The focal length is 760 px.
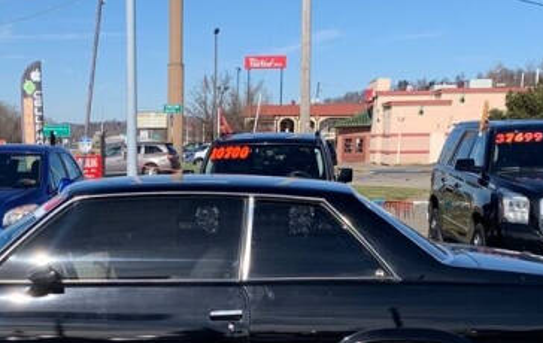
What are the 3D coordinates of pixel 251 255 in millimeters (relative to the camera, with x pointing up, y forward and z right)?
(-428, 3815, -104)

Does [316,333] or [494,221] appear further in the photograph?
[494,221]

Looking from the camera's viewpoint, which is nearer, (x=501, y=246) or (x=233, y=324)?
(x=233, y=324)

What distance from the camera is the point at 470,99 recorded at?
5717cm

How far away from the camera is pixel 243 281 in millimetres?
3733

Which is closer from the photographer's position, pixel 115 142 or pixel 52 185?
pixel 52 185

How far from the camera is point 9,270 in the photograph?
3650 millimetres

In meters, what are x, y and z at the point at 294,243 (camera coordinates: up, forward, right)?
(-0.37, 3.88, 0.12)

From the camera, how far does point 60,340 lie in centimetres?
355

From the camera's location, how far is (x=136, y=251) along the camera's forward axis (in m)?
3.79

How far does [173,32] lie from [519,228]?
45.1 ft

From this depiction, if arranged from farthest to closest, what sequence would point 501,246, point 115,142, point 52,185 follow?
point 115,142
point 52,185
point 501,246

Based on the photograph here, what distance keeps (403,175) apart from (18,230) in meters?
37.3

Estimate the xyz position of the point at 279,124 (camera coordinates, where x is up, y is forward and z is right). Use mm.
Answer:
(4092, 68011, 643)

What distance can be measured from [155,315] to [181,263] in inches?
12.3

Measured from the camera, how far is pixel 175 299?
364 centimetres

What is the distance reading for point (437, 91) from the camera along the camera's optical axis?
56669 millimetres

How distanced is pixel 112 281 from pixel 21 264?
1.53 ft

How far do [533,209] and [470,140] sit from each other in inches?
111

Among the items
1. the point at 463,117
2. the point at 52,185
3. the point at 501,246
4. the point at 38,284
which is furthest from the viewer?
the point at 463,117

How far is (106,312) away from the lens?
3.58m

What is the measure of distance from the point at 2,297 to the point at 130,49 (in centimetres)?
1144

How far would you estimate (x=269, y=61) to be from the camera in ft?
186
